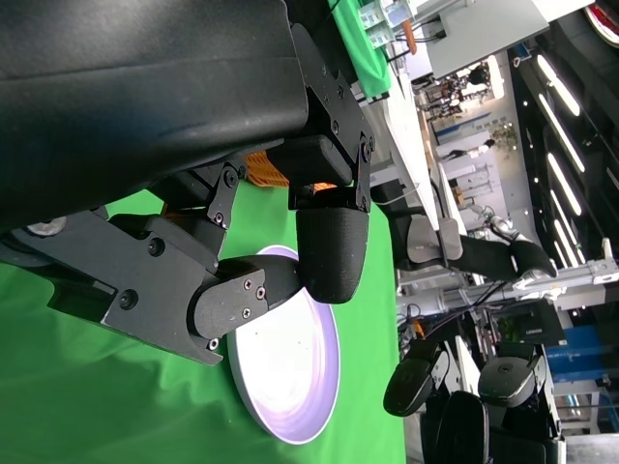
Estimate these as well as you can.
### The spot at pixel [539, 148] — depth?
Maybe 5.22 m.

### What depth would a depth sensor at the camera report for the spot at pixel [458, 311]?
It's 2.64 m away.

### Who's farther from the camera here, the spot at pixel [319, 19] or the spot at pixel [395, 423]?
The spot at pixel [319, 19] is further away.

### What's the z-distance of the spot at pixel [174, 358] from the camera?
0.29 m from the camera.

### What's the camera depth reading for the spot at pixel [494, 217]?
Roughly 2.33 m from the viewpoint.

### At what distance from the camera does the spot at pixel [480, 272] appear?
Roughly 2.05 m.

